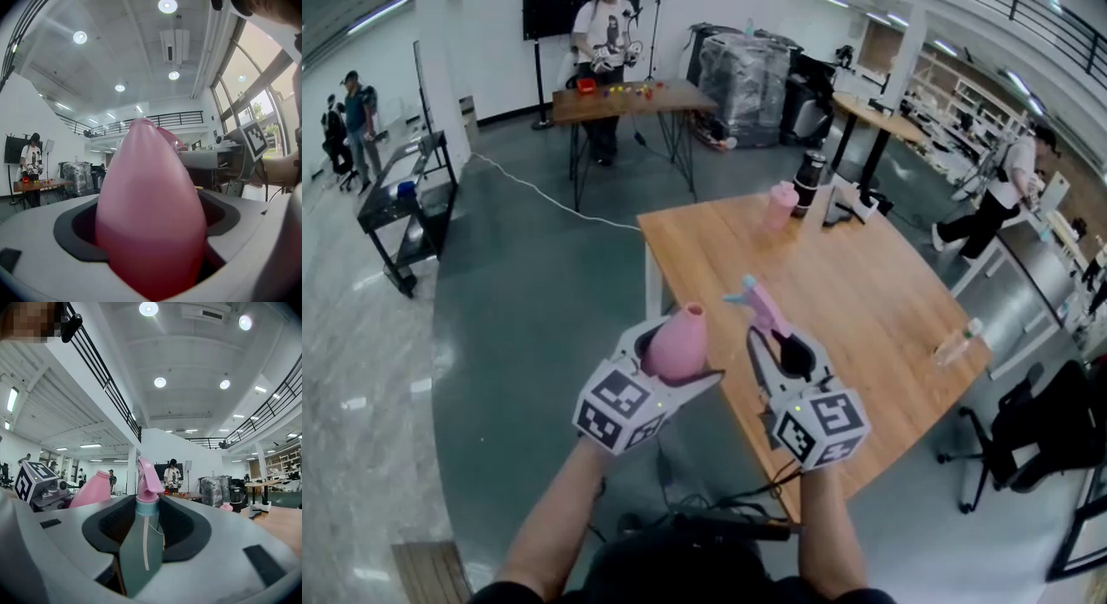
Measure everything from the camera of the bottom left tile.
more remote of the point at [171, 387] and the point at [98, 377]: The point at [171, 387].
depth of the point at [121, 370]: 2.67 m.
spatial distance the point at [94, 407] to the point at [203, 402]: 5.34 m.
